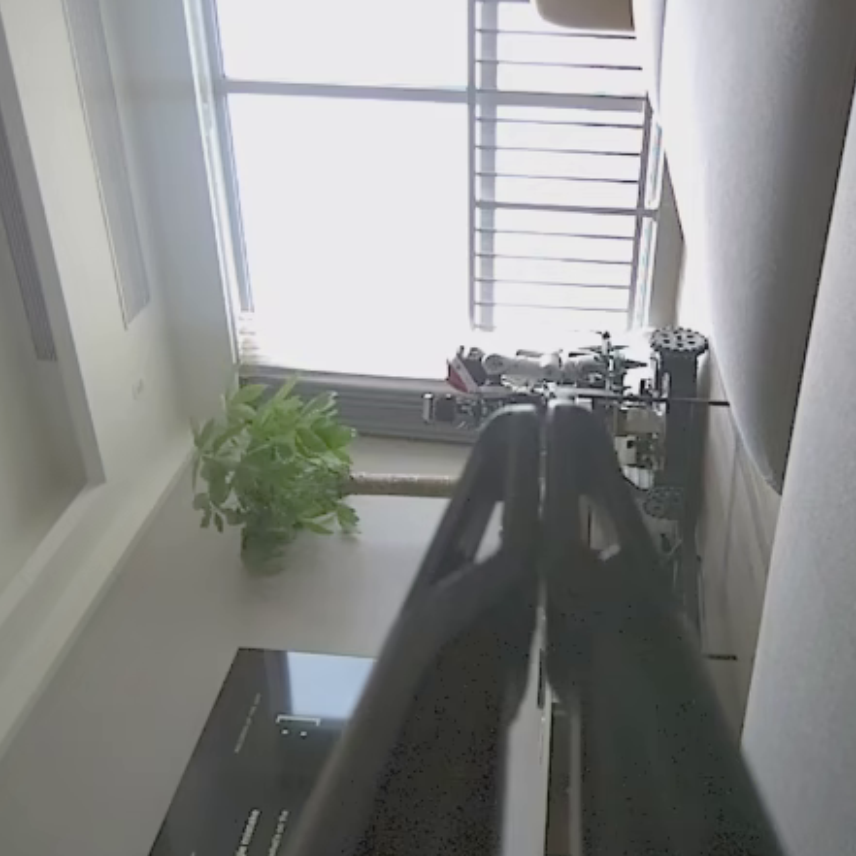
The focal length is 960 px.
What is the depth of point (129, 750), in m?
3.187
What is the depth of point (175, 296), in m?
4.389
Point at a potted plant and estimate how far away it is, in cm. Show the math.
Location: (272, 447)
Endpoints: (277, 386), (340, 532)
Apparent size = √((340 − 277)² + (532 − 386)²) = 159 px
Real size ≈ 69.0 cm
Distance from the camera = focal length × real size ÷ apparent size = 960 × 69.0 ÷ 159 = 416.6 cm
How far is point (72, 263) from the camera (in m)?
3.611
